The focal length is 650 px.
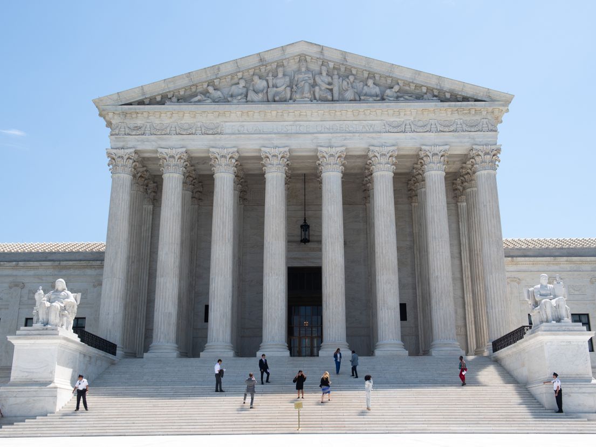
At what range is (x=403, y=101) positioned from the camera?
36.2 m

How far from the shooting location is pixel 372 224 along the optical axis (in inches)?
1548

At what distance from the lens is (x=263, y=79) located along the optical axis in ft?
123

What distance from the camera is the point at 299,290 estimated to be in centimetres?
4159

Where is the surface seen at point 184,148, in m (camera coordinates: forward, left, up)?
(36.16, 6.27, 4.18)

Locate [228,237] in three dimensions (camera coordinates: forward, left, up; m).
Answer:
(35.21, 3.75, -0.76)

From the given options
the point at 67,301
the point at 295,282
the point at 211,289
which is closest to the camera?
the point at 67,301

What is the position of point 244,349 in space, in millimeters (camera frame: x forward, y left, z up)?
(40115, 3282, -7758)

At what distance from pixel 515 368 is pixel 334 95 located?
57.3ft

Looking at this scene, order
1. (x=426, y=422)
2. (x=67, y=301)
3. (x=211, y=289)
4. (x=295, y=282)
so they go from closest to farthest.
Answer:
1. (x=426, y=422)
2. (x=67, y=301)
3. (x=211, y=289)
4. (x=295, y=282)

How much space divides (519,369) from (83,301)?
2667 centimetres

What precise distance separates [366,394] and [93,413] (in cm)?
1018

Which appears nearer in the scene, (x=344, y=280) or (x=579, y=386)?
(x=579, y=386)

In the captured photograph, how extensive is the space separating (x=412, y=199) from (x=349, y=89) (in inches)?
339

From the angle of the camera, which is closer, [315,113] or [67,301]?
[67,301]

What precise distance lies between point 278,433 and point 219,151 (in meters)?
18.5

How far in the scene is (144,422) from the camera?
23.2 metres

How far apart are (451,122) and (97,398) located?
23141mm

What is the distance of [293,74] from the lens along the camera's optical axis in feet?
123

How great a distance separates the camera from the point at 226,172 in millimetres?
36150

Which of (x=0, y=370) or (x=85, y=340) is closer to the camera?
(x=85, y=340)

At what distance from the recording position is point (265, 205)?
38.6m

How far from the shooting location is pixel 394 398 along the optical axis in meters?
25.5
